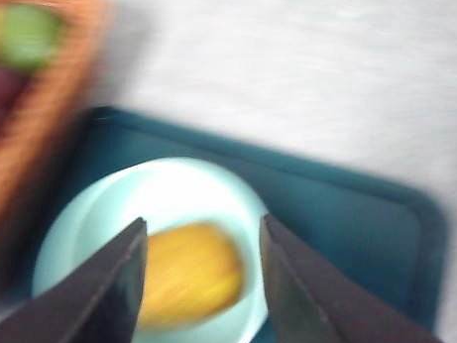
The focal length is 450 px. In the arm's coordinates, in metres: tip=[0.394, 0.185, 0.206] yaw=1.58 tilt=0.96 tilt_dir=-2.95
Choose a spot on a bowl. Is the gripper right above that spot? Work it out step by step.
Bowl: pixel (170, 191)
Going straight down, the gripper lands at: (263, 314)
Offset right in the picture ~ -0.052 m
Offset up in the picture ~ 0.071 m
Picture right, in the arm's axes = (cos(yaw), sin(yaw)) = (cos(1.58), sin(1.58)) = (-0.009, 1.000)
Picture up, in the arm's axes = (-sin(yaw), cos(yaw)) = (-1.000, -0.009)
Move = offset right * picture right + offset up * picture up = -0.052 * (-0.009, 1.000) + 0.071 * (-1.000, -0.009) = (-0.071, -0.053) m
Goal = tip + move = (0.394, 0.185) + (-0.071, -0.053) = (0.323, 0.132) m
Length of the move = sqrt((-0.071)**2 + (-0.053)**2) = 0.089 m
Lined up (within 0.02 m)? 0.089 >= 0.02, so no
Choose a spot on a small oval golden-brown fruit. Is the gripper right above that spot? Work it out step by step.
Small oval golden-brown fruit: pixel (194, 271)
Going straight down, the gripper lands at: (263, 314)
Offset right in the picture ~ -0.036 m
Offset up in the picture ~ 0.023 m
Picture right, in the arm's axes = (cos(yaw), sin(yaw)) = (cos(1.58), sin(1.58)) = (-0.009, 1.000)
Picture up, in the arm's axes = (-sin(yaw), cos(yaw)) = (-1.000, -0.009)
Move = offset right * picture right + offset up * picture up = -0.036 * (-0.009, 1.000) + 0.023 * (-1.000, -0.009) = (-0.023, -0.036) m
Goal = tip + move = (0.394, 0.185) + (-0.023, -0.036) = (0.371, 0.149) m
Length of the move = sqrt((-0.023)**2 + (-0.036)**2) = 0.043 m
Lined up (within 0.02 m)? 0.043 >= 0.02, so no
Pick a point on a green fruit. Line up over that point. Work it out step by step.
Green fruit: pixel (29, 35)
Going straight down, the gripper lands at: (263, 314)
Offset right in the picture ~ -0.146 m
Offset up in the picture ~ 0.180 m
Picture right, in the arm's axes = (cos(yaw), sin(yaw)) = (cos(1.58), sin(1.58)) = (-0.009, 1.000)
Picture up, in the arm's axes = (-sin(yaw), cos(yaw)) = (-1.000, -0.009)
Move = offset right * picture right + offset up * picture up = -0.146 * (-0.009, 1.000) + 0.180 * (-1.000, -0.009) = (-0.179, -0.148) m
Goal = tip + move = (0.394, 0.185) + (-0.179, -0.148) = (0.215, 0.037) m
Length of the move = sqrt((-0.179)**2 + (-0.148)**2) = 0.232 m
Lined up already (within 0.02 m)? 0.232 >= 0.02, so no
